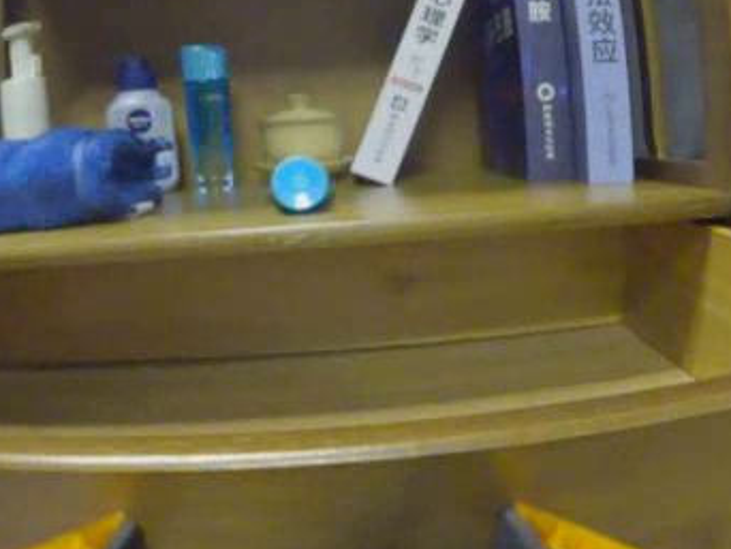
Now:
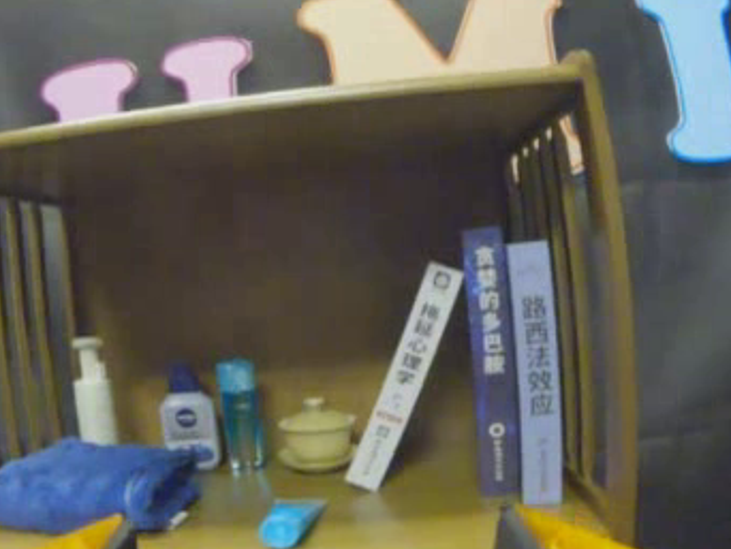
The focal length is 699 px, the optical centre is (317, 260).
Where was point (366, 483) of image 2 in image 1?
[378, 173]
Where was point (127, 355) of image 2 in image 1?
[65, 67]
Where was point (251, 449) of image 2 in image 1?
[217, 164]
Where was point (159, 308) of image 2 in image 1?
[105, 16]
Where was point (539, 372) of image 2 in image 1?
[600, 12]
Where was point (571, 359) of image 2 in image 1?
[631, 12]
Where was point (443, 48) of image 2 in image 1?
out of view
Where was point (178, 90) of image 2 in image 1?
out of view
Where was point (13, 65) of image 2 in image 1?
out of view
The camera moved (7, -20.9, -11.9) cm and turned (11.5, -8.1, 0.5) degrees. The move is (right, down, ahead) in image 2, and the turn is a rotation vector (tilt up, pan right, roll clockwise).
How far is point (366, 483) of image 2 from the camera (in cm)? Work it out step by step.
In image 1: (378, 173)
Lens distortion: too large to triangulate
Depth by eye ~ 62.7 cm
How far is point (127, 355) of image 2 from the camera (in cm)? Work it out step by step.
In image 1: (65, 67)
Lens distortion: too large to triangulate
Depth by eye ~ 81.1 cm
